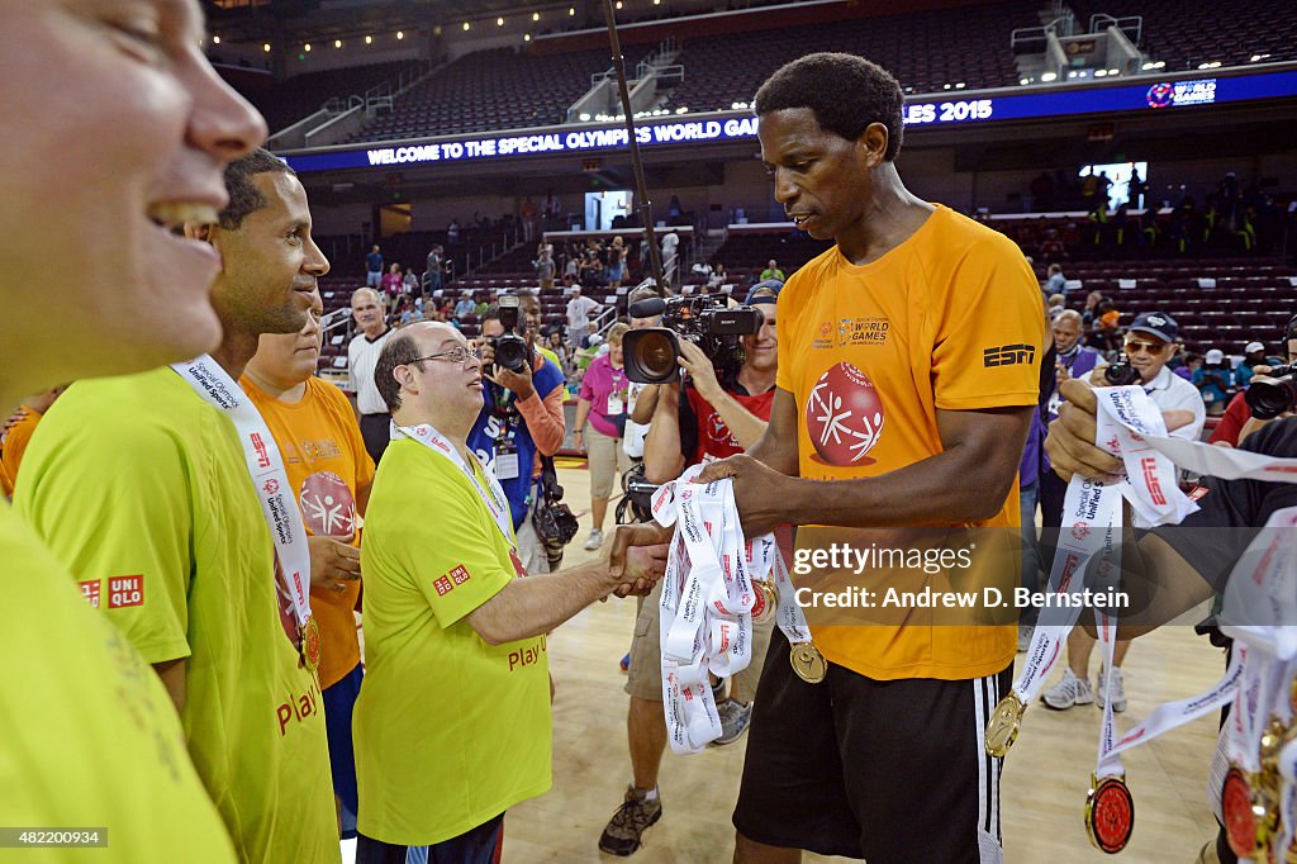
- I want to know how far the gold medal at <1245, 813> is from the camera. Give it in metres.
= 0.852
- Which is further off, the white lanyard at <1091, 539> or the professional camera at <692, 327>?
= professional camera
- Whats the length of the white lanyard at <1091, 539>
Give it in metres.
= 0.405
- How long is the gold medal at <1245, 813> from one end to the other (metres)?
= 0.084
